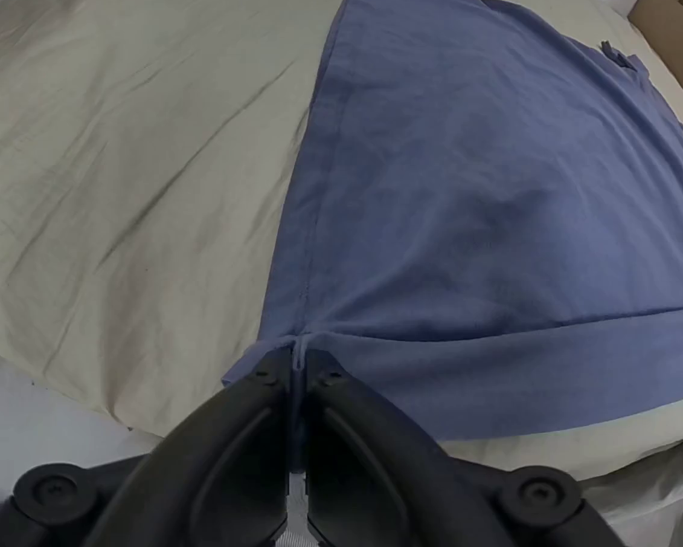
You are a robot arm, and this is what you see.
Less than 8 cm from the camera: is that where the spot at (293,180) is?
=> No.
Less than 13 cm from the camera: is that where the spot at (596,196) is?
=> No.
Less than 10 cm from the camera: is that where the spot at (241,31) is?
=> No.
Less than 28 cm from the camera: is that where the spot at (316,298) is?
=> Yes.
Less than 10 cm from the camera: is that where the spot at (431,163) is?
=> No.
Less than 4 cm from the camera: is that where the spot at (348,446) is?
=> No.
